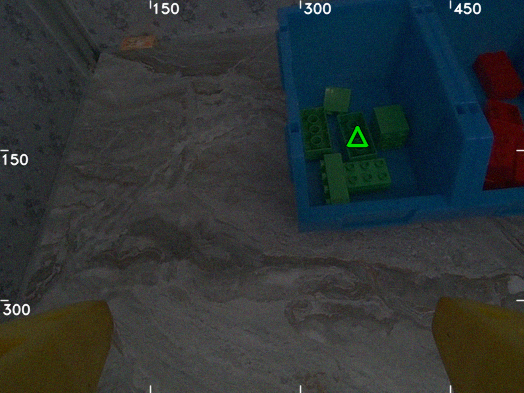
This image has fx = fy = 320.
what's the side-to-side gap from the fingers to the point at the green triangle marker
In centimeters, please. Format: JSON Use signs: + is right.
{"right_cm": 10.4}

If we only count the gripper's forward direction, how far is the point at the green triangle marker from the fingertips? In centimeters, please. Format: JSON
{"result_cm": 30.8}

